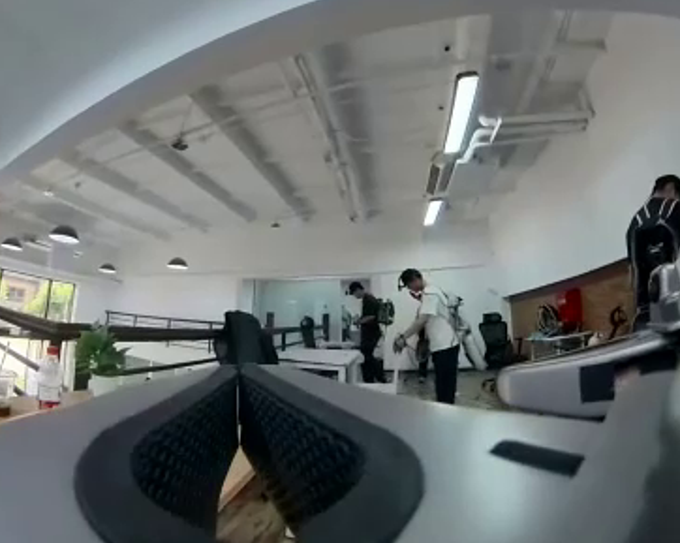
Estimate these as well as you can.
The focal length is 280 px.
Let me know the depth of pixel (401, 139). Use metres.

3.96

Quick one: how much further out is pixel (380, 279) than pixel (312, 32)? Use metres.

5.66

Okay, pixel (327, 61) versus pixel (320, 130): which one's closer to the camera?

pixel (327, 61)

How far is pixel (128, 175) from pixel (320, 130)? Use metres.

3.95

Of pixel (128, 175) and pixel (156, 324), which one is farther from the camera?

pixel (156, 324)

